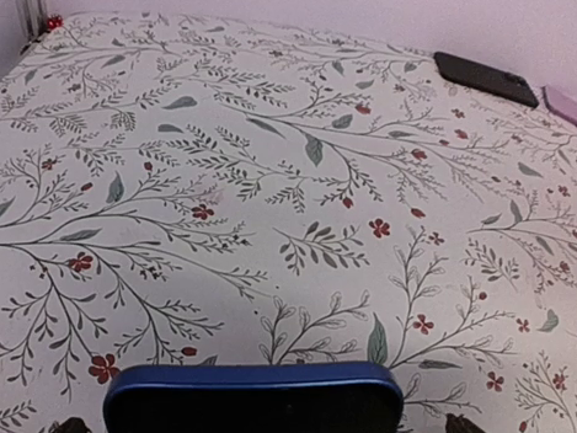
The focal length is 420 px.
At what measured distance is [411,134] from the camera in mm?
384

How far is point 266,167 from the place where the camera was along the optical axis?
1.070 ft

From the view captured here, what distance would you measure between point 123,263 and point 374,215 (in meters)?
0.181

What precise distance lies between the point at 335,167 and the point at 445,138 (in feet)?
0.442

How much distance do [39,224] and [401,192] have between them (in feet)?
0.905

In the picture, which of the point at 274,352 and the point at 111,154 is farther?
the point at 111,154

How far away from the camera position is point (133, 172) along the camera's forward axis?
30.4 cm

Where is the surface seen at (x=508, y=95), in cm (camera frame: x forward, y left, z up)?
(47.4, -28.2, 15.6)

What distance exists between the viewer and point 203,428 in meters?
0.080

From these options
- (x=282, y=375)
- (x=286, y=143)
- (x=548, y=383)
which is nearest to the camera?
(x=282, y=375)

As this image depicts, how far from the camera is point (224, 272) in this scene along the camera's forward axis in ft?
0.851

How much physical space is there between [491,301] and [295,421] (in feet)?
0.785

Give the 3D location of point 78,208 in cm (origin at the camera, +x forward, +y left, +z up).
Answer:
(27.5, 15.0, 0.7)

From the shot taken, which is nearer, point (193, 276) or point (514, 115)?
point (193, 276)

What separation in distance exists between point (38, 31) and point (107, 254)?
442 mm

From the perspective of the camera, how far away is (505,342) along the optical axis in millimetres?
252

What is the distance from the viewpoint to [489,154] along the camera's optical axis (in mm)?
387

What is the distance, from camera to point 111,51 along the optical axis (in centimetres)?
42.3

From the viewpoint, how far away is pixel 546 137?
0.438m

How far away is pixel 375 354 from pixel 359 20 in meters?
0.428

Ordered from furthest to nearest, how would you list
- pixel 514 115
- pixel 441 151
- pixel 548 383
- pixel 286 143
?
1. pixel 514 115
2. pixel 441 151
3. pixel 286 143
4. pixel 548 383

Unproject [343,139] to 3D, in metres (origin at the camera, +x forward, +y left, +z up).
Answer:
(0.363, -0.049, 0.068)

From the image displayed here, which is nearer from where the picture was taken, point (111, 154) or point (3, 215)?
point (3, 215)
